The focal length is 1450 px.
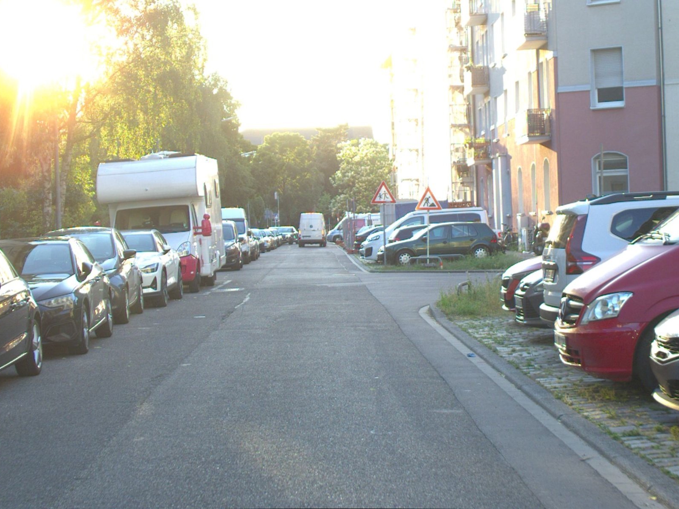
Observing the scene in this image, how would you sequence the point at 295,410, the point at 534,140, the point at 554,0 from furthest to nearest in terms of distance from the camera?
the point at 534,140 → the point at 554,0 → the point at 295,410

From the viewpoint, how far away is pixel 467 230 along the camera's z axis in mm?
47985

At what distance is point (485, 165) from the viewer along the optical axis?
76817 millimetres

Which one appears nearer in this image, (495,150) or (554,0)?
(554,0)

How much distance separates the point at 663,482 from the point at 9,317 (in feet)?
21.7

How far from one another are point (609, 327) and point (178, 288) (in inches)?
652

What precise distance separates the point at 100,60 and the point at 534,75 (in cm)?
2110

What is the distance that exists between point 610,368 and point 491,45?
64757 millimetres

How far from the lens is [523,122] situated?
6318cm

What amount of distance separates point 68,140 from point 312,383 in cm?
3502

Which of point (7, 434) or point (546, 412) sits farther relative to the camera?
point (546, 412)

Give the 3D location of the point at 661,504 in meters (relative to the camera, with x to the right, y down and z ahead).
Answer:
(1.72, 1.32, 7.75)

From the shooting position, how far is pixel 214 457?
9.15m

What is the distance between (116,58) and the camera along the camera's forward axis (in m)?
43.8

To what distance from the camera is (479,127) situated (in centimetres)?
7591

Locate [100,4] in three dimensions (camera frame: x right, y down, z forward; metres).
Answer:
(-7.10, -7.40, 43.21)

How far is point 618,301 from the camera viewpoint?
11.6 meters

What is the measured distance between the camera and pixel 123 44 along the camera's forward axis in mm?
44199

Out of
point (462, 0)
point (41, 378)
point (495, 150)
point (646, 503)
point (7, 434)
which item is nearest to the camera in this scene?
point (646, 503)

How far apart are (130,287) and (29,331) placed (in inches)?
342

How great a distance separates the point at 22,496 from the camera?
7.94m

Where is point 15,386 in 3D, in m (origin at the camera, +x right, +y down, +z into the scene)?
(-3.01, 1.22, 13.54)

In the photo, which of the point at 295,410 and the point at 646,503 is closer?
the point at 646,503
